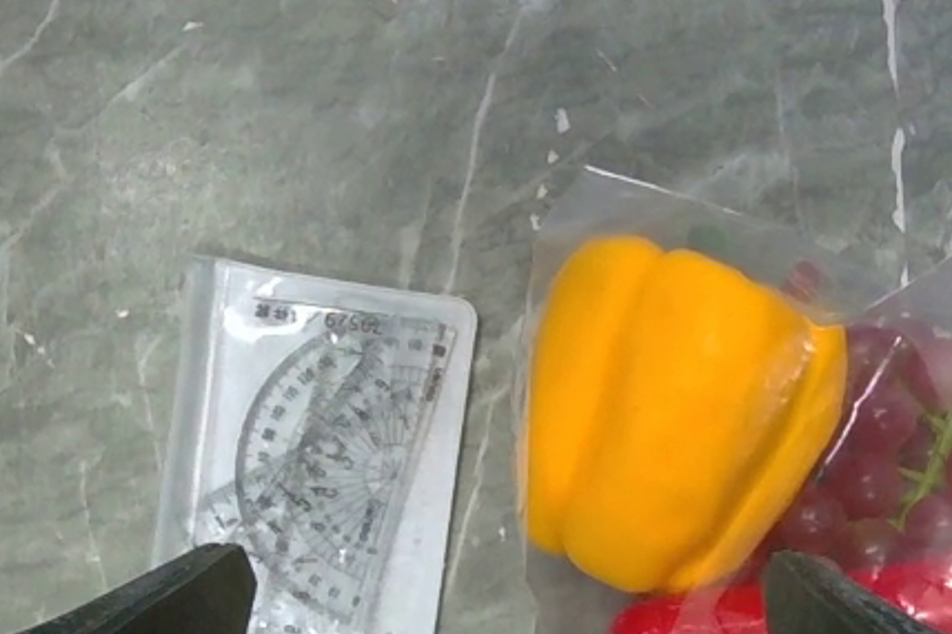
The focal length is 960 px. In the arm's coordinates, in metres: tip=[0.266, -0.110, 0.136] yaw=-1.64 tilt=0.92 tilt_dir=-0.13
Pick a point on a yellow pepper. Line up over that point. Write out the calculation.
Yellow pepper: at (686, 391)
Spot straight below the gripper: (488, 525)
Gap right in the picture ≈ 0.041 m
Gap up in the picture ≈ 0.033 m
Picture right, in the arm's axes = (cos(yaw), sin(yaw)) = (cos(-1.64), sin(-1.64)) = (-0.069, -0.998)
Picture up, in the arm's axes = (-sin(yaw), cos(yaw)) = (0.998, -0.069)
Move = gap right · picture right + gap up · picture up = 0.041 · (-0.069, -0.998) + 0.033 · (0.998, -0.069) = (0.030, -0.043) m
Target = tip + move = (0.266, -0.110) + (0.030, -0.043) = (0.296, -0.153) m
Length of the move = √(0.030² + (-0.043)²) = 0.052 m
Lined up before moving (within 0.02 m)? 0.052 ≥ 0.02, so no
